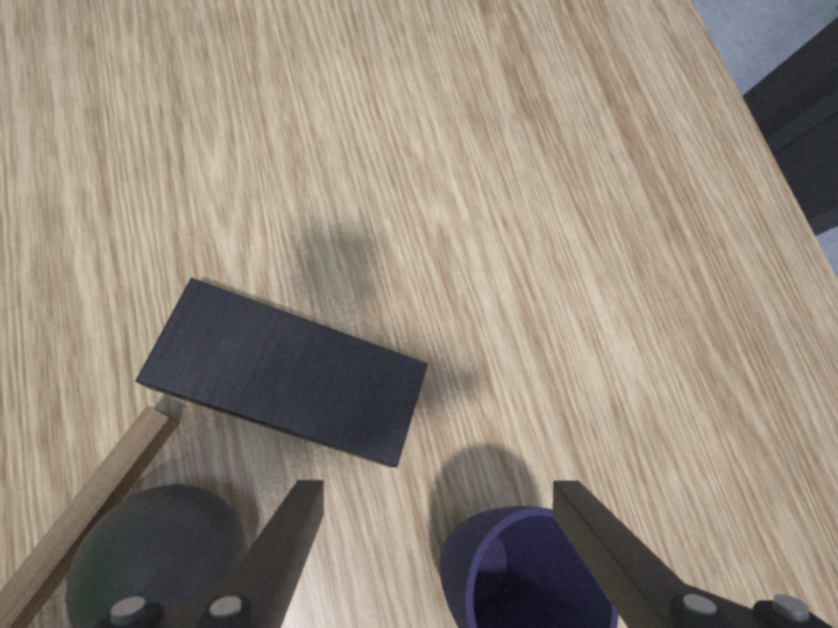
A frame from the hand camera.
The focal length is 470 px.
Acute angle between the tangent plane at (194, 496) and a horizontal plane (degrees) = 70
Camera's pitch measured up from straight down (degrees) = 23
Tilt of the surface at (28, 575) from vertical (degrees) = 90
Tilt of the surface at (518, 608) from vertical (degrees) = 14
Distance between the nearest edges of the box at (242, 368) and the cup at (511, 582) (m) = 0.04
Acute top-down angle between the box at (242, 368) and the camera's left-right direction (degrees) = 17
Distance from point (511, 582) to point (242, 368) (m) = 0.18
